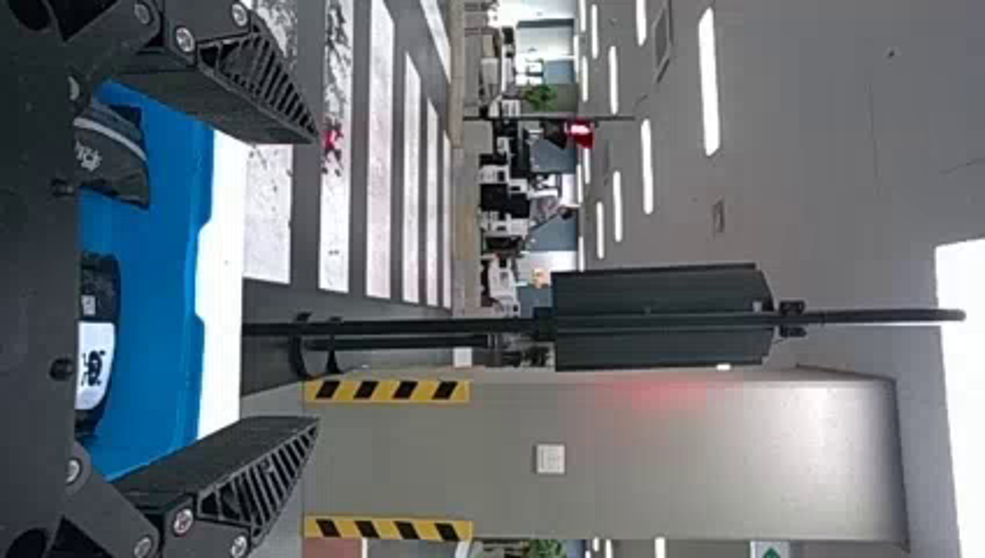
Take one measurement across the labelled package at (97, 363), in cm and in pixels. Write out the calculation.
True span ≈ 13.3 cm
Edge pixels: (96, 427), (101, 257)
Apparent span = sqrt((101 - 96)^2 + (427 - 257)^2) = 170 px
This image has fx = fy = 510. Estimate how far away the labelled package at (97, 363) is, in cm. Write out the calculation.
Distance = focal length * true span / apparent span = 510 * 13.3 / 170 = 39.9 cm
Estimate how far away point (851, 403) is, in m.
2.302
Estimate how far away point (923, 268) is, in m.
2.047
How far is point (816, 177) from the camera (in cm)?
278.0
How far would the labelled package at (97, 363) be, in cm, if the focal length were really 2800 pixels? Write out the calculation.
Distance = focal length * true span / apparent span = 2800 * 13.3 / 170 = 219.1 cm
